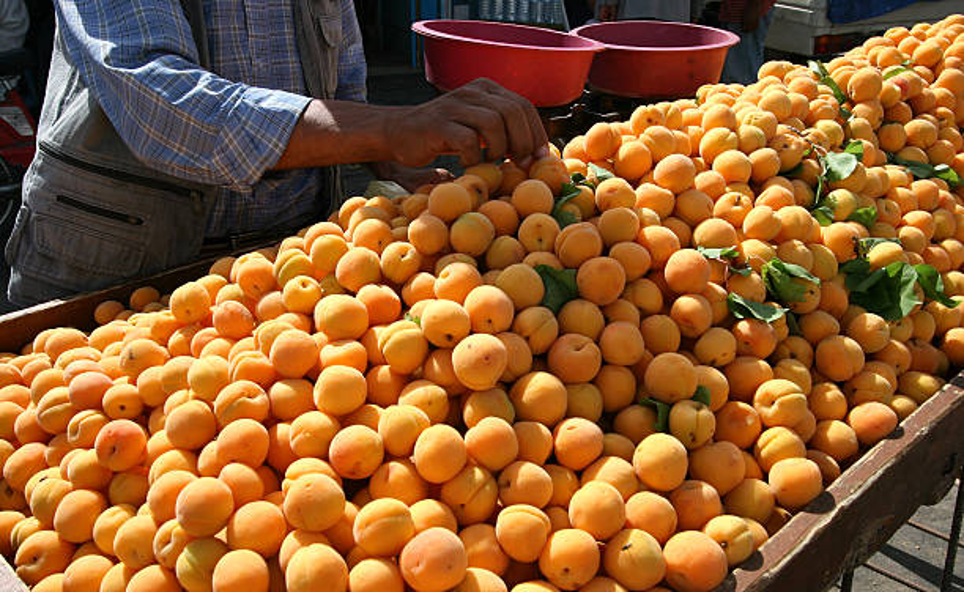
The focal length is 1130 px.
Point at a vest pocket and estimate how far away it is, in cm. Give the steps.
Pixel: (100, 227)
Edge pixels: (16, 225), (202, 229)
Size in the image = √((202 − 16)² + (229 − 225)²) = 186 px
Real size ≈ 21.7 cm
Distance = focal length × real size / size in the image = 1130 × 21.7 / 186 = 131.8 cm
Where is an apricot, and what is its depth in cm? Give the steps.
Pixel: (314, 503)
Edge pixels: (284, 512), (344, 493)
Size in the image = √((344 − 284)² + (512 − 493)²) = 63 px
Real size ≈ 5.1 cm
Distance = focal length × real size / size in the image = 1130 × 5.1 / 63 = 91.5 cm
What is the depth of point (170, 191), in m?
1.315
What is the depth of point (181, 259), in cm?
136.5
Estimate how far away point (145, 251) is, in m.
1.334
